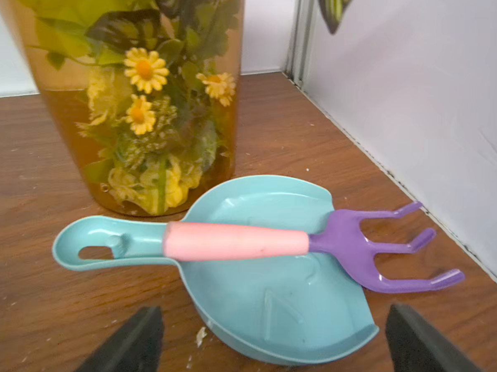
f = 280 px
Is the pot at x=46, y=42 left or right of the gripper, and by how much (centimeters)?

13.1 centimeters to the left

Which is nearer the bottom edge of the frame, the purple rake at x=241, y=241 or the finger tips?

the finger tips

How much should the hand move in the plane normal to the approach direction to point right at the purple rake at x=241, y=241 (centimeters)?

1.8 centimeters to the left, 5.0 centimeters down

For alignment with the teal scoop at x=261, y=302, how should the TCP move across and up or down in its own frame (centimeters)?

0.3 centimeters to the left, 8.0 centimeters down

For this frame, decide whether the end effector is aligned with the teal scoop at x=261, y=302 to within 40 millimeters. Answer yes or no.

no

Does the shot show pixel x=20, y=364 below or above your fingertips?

below

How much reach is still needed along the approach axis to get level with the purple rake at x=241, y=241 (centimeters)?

about 9.6 centimeters

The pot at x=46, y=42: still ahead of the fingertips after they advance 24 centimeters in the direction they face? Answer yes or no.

no

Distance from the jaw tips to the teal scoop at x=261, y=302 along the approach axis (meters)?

about 0.072 meters

